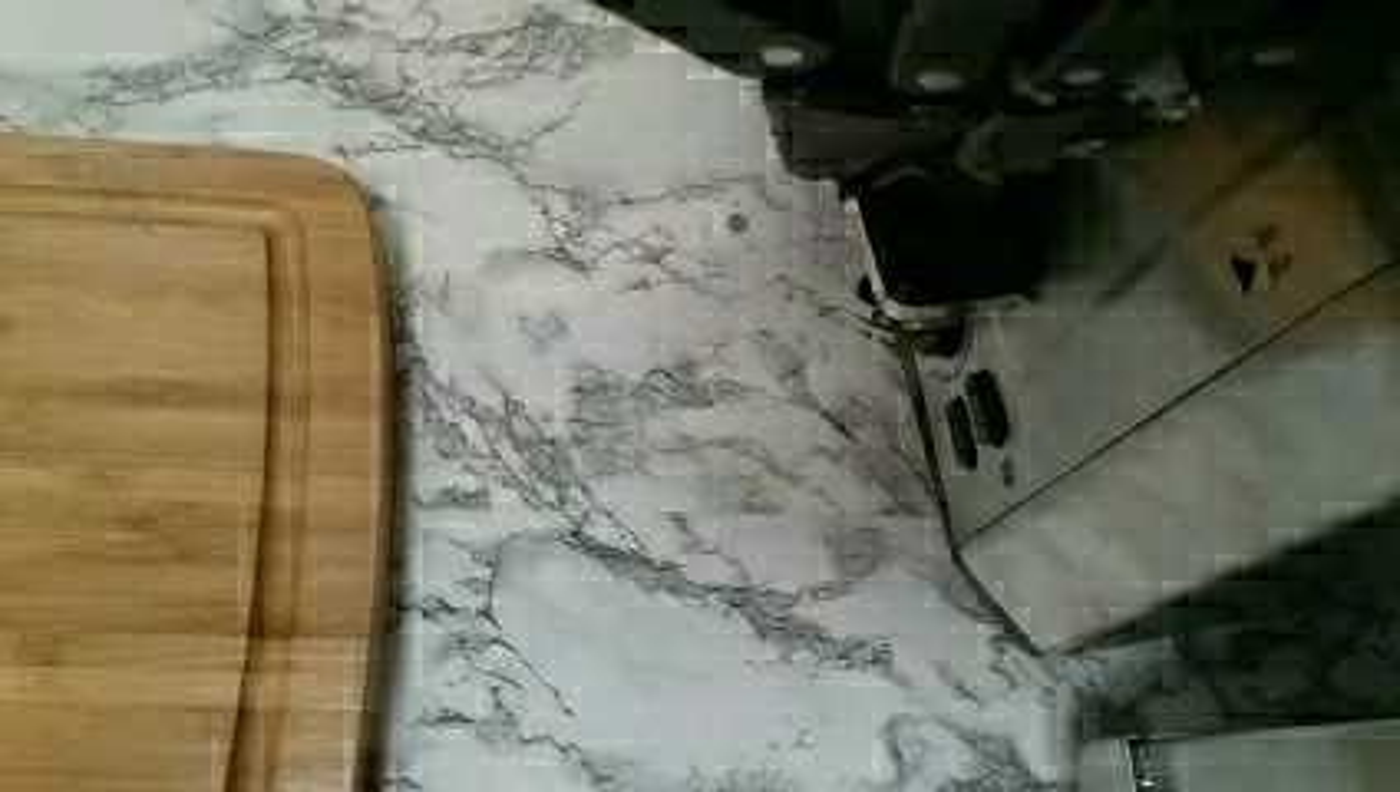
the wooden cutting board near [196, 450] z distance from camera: 9.2 inches
